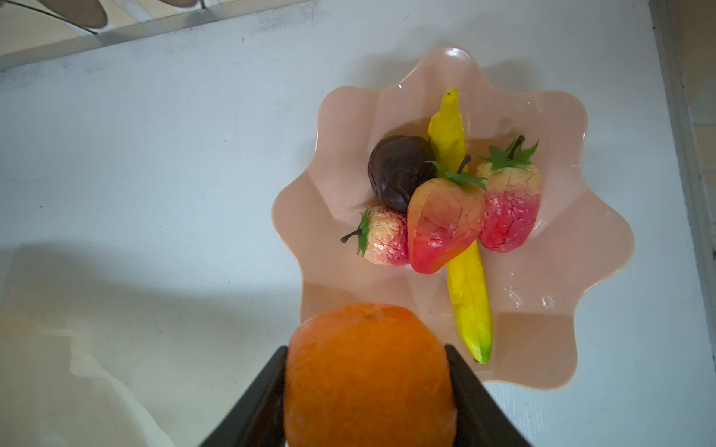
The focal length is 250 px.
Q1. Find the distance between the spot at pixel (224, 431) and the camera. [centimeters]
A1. Approximately 6.4 centimeters.

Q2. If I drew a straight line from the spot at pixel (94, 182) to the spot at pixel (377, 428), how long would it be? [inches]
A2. Approximately 16.5 inches.

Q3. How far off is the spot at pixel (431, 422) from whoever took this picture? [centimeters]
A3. Approximately 6.9 centimeters.

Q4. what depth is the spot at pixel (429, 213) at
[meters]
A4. Approximately 0.170 meters.

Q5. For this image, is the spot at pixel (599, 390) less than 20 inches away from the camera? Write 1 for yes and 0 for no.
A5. 1

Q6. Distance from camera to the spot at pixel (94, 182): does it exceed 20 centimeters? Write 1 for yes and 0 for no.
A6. 1

